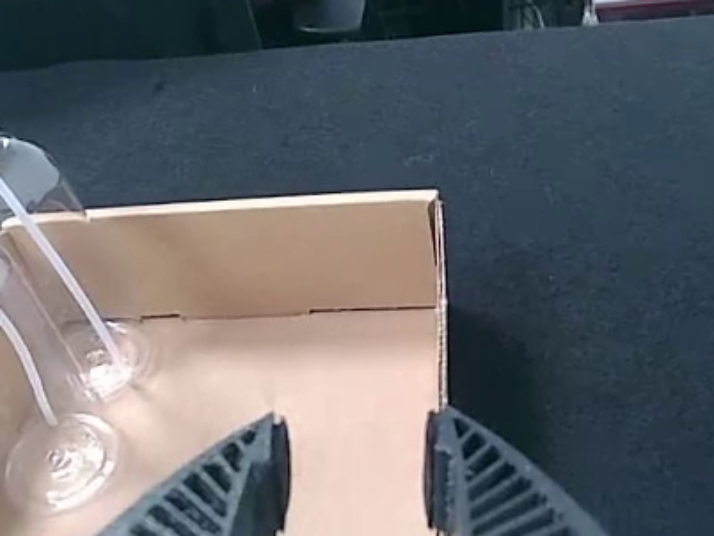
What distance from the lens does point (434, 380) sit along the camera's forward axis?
31.5cm

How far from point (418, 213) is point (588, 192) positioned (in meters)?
0.115

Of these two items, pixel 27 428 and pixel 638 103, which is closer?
pixel 27 428

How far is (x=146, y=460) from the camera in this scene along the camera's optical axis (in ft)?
1.014

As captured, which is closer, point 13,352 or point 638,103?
point 13,352

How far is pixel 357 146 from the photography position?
0.430 meters

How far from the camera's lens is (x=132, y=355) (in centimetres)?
34.0

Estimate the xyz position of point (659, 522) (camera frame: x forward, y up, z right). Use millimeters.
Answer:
(254, -83, 98)

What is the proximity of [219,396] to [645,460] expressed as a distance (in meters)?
0.166

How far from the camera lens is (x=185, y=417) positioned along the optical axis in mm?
321

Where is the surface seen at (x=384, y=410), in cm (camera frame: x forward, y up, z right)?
(30.9, -5.6, 1.1)

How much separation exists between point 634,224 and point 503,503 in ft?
0.893

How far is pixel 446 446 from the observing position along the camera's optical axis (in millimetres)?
121

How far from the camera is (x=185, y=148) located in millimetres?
455

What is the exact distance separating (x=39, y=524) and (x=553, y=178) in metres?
0.267

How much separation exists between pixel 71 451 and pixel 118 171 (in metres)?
0.195

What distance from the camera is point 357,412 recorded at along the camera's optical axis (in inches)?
12.21

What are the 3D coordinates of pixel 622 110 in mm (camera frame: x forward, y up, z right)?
(413, 81, 136)

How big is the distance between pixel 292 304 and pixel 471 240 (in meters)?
0.087

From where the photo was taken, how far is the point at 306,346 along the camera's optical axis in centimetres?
33.7
